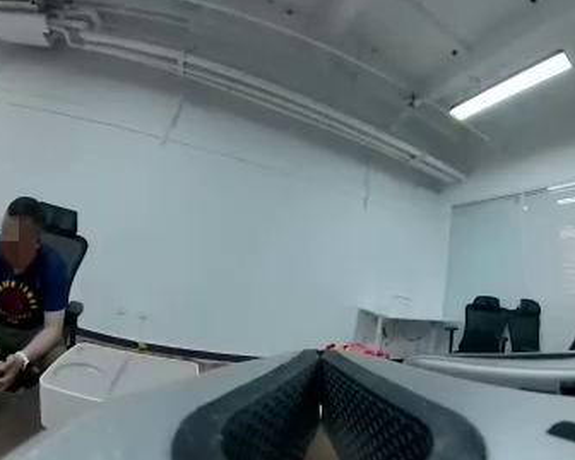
Question: Find the distance between the point at (464, 31) and the camera. Use m. Answer in a sentence.
Answer: The distance from the camera to the point at (464, 31) comes out to 1.92 m.

Question: Is the point at (103, 223) or the point at (339, 48) the nearer one? Answer in a sentence.
Answer: The nearer to the camera, of the point at (103, 223) and the point at (339, 48), is the point at (103, 223).

Question: Work out how far the point at (136, 156) is from the point at (339, 48). Use m. Answer in a sentence.
Answer: As the crow flies, the point at (136, 156) to the point at (339, 48) is 2.56 m.

Question: I need the actual distance from the point at (237, 361) to the point at (445, 303), not the on-screen one. Use m. Reply in plain English.
Answer: Straight-line distance, the point at (237, 361) to the point at (445, 303): 2.74 m.

Question: How far back from the lens is the point at (445, 303)? Use m. Answer in a sentence.
Answer: In camera coordinates, the point at (445, 303) has a depth of 3.05 m.

